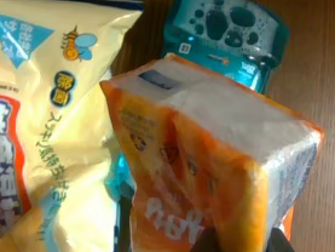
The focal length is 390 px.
Out of the spot at 35,95 and the spot at 332,143, the one further from the camera is the spot at 332,143.
From the lens, the spot at 282,78 is about twenty-seven centimetres away.
Between the spot at 86,138 and the teal bottle @ 221,26, the distance is ten centimetres.
The Euclidean distance from the spot at 282,78 to the spot at 178,23 measures nine centimetres.
The picture puts the teal bottle @ 221,26 at a depth of twenty-three centimetres.
The range from the camera to the spot at 178,23 is twenty-four centimetres.
The depth at the spot at 237,43 is twenty-three centimetres.
From the spot at 103,125 to the spot at 237,43 it is nine centimetres.
